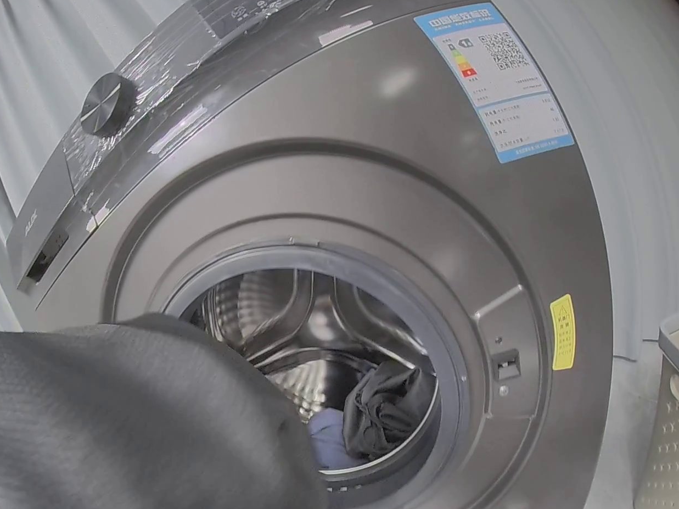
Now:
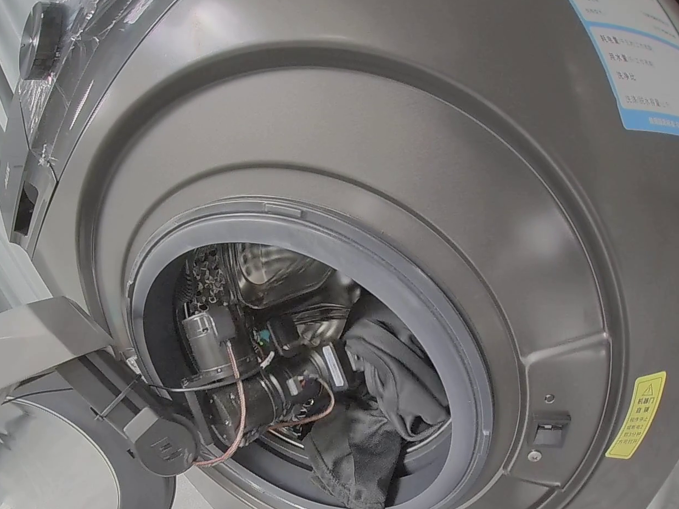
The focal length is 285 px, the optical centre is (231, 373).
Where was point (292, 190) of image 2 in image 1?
[308, 230]
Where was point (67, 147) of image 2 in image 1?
[116, 197]
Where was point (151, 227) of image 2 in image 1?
[186, 265]
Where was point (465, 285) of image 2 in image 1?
[424, 276]
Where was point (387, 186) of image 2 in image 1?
[369, 223]
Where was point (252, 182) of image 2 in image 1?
[279, 226]
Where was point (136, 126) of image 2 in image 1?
[189, 184]
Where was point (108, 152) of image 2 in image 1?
[158, 203]
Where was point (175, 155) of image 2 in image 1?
[219, 208]
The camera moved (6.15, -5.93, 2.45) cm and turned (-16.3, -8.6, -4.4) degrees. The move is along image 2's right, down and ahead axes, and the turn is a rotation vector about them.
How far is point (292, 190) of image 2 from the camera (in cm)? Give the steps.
Match in image 1: (308, 230)
Lens distortion: too large to triangulate
Depth by eye ≈ 11.8 cm
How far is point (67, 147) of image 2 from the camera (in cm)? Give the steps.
Match in image 1: (116, 197)
Lens distortion: too large to triangulate
Depth by eye ≈ 15.8 cm
